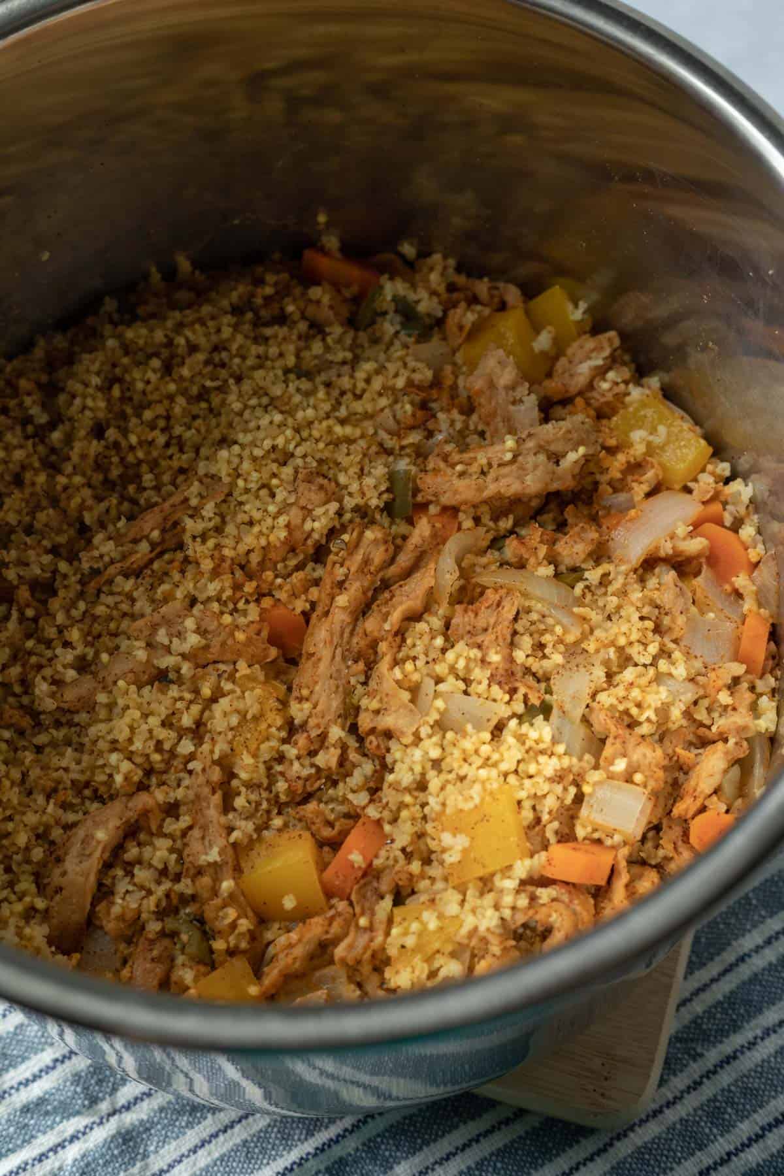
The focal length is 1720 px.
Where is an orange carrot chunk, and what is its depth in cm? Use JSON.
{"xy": [353, 858], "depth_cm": 43.1}
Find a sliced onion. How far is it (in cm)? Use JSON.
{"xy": [538, 592], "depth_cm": 46.2}
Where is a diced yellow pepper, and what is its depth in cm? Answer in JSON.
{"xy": [664, 439], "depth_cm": 48.7}
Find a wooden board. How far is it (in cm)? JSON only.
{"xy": [605, 1055], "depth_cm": 45.0}
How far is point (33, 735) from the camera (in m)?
0.453
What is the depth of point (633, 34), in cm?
42.1
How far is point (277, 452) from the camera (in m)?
0.479
